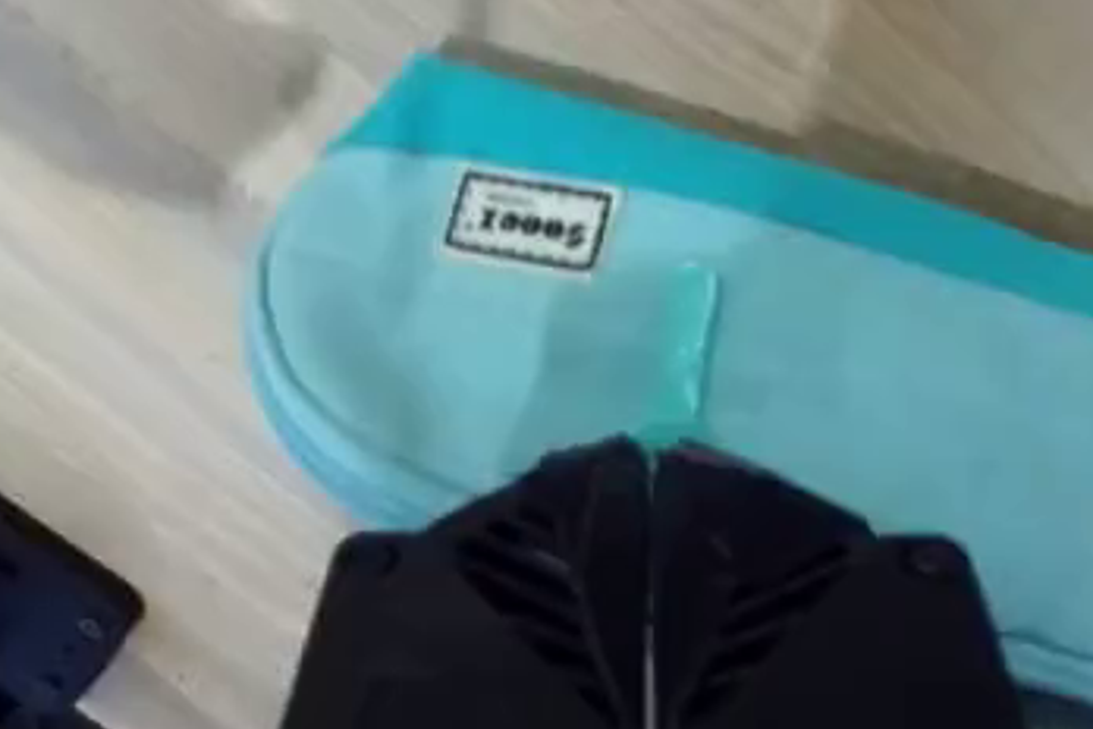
Prompt: How much jaw opening does the small white label require, in inches? Just the number.
Response: 0.7

Prompt: The length of the small white label is what, in inches? Just the number.
Response: 1.3

Prompt: The light-blue bag @ [560, 274] is how far from the small white label @ [526, 218], in inches? Just the number.
Response: 0.6

